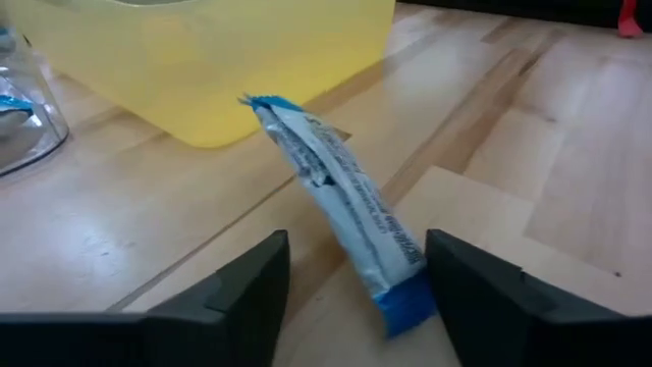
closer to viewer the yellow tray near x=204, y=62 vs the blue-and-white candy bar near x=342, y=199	The blue-and-white candy bar
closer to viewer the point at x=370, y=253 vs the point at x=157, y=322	The point at x=157, y=322
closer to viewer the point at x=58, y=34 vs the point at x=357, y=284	The point at x=357, y=284
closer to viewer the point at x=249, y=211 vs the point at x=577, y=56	The point at x=249, y=211
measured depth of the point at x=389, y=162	143 mm
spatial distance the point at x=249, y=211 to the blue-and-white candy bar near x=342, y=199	44 mm
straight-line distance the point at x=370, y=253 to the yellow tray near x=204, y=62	99 mm
